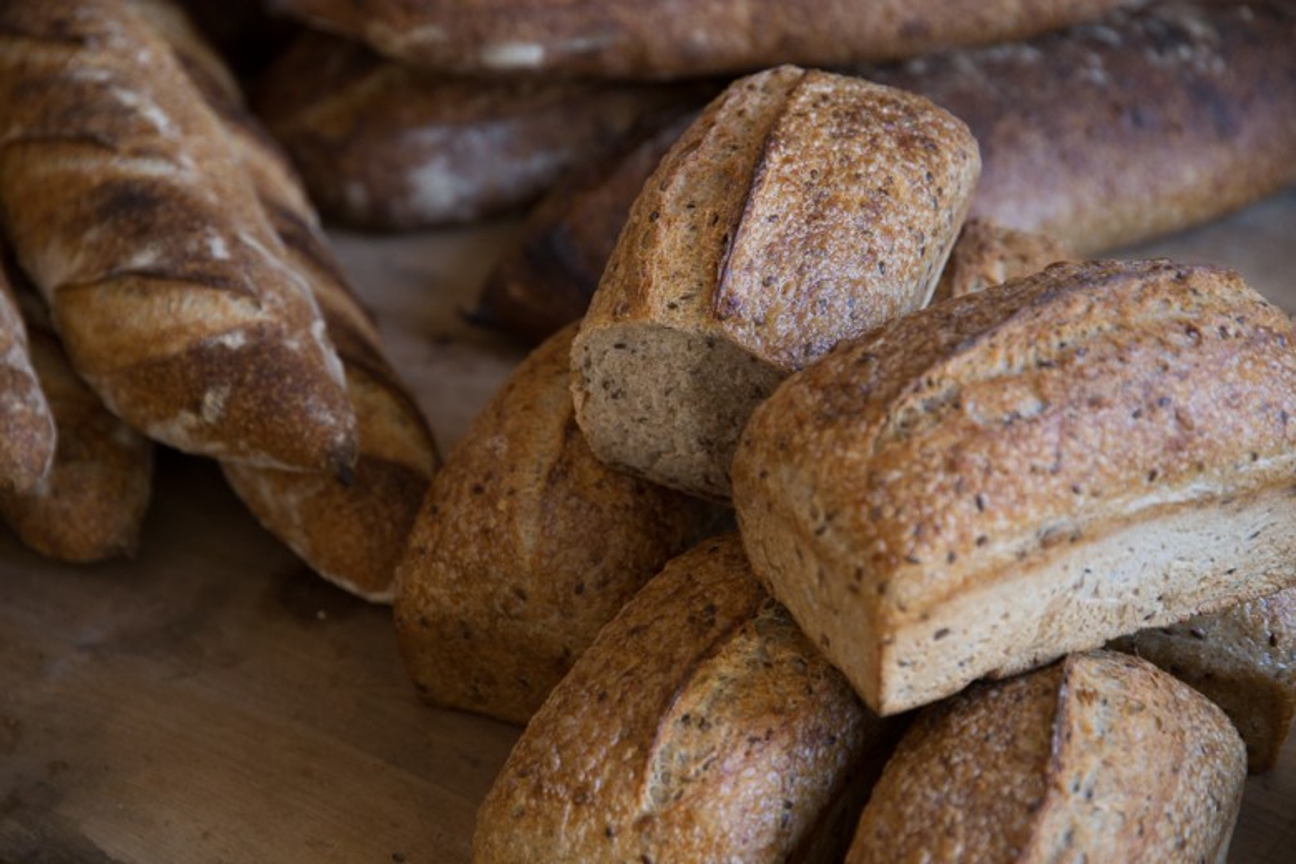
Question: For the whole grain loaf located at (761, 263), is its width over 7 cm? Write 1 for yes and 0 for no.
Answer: 1

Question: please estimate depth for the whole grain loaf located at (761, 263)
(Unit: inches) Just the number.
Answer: 29.6

